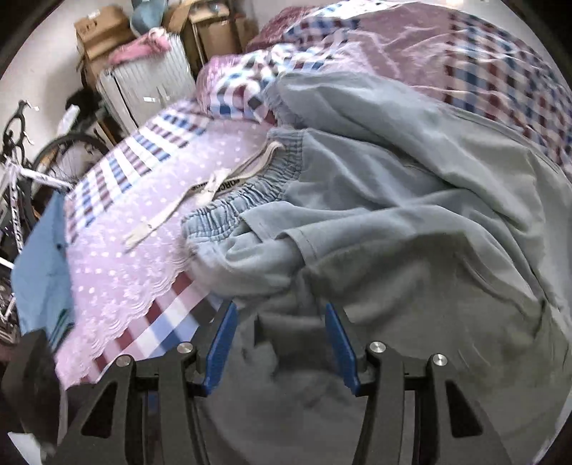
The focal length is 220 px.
the spot at (366, 358) z distance from camera:
67 millimetres
the spot at (307, 158) depth from viewpoint:
237 millimetres
the spot at (307, 158) / the spot at (127, 208) distance:
313 millimetres
